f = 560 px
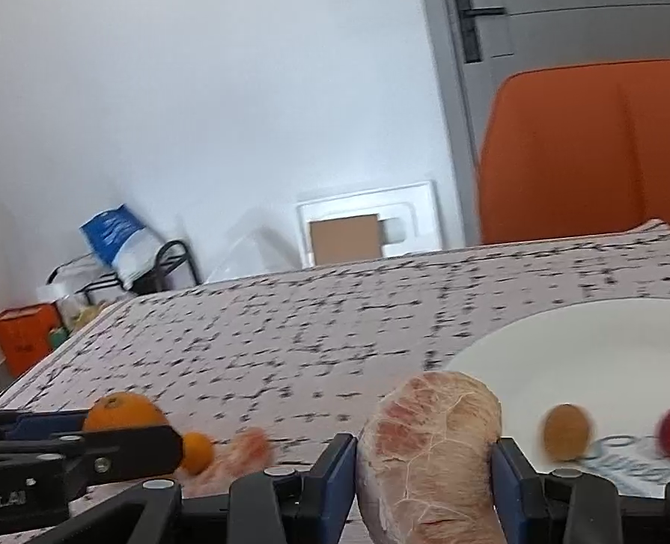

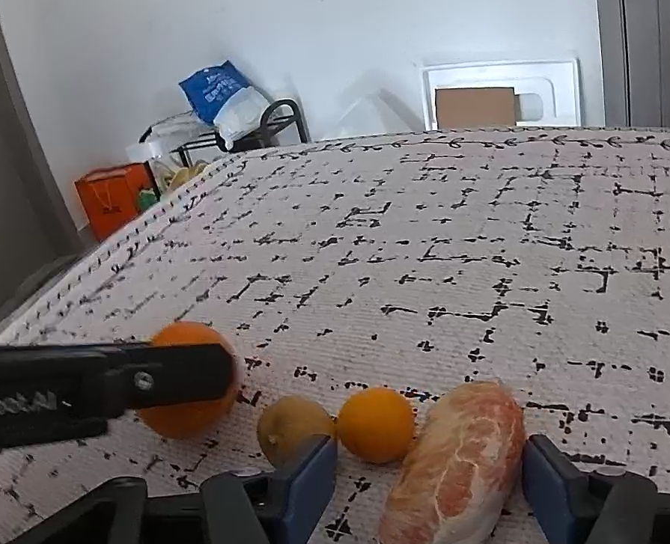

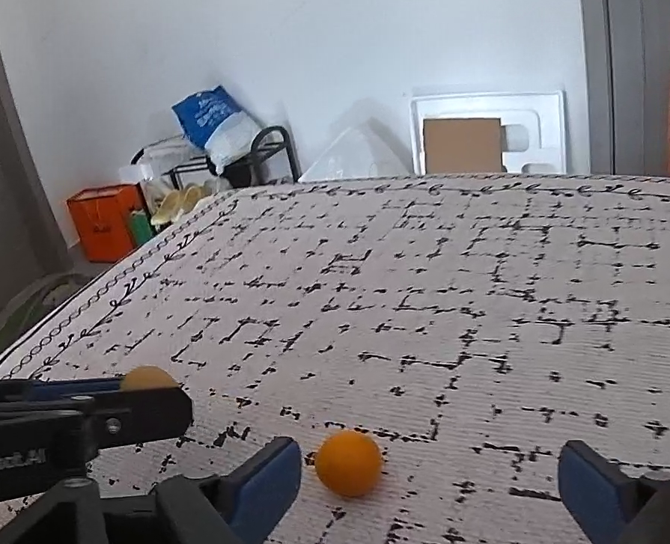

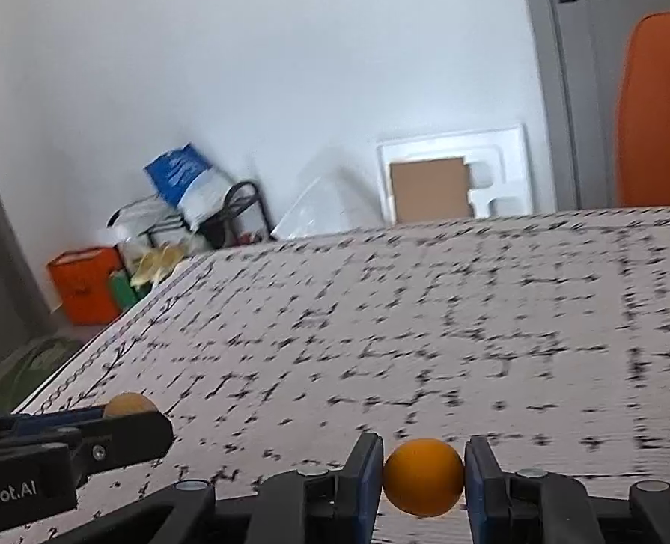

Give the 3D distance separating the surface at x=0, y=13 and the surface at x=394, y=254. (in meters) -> Around 2.599 m
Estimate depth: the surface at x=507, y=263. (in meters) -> Around 0.380 m
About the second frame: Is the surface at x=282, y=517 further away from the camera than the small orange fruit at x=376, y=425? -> No
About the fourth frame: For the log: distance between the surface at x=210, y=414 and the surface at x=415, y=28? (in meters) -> Around 1.495 m
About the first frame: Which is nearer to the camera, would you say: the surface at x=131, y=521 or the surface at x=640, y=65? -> The surface at x=131, y=521
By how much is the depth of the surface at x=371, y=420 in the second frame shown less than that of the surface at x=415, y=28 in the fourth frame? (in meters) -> 1.373 m
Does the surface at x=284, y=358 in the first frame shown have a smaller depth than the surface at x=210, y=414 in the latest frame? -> No
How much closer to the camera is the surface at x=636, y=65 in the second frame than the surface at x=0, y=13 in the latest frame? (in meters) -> 0.764 m
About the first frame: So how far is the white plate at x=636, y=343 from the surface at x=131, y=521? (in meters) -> Around 0.275 m
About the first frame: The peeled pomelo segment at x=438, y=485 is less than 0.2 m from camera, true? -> Yes
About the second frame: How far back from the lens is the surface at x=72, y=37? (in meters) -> Around 2.146 m
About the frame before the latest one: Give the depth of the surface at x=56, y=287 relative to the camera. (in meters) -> Around 2.417 m
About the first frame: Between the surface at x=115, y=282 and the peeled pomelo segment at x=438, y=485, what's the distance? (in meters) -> Around 2.136 m
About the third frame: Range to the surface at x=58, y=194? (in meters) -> Around 2.531 m
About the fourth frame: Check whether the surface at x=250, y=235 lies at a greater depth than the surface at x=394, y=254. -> Yes
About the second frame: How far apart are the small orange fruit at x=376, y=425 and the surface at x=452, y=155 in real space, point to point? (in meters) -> Around 0.263 m
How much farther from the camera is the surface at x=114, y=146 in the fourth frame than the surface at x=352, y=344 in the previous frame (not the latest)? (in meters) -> 1.883 m
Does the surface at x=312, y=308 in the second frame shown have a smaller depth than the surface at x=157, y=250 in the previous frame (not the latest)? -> Yes
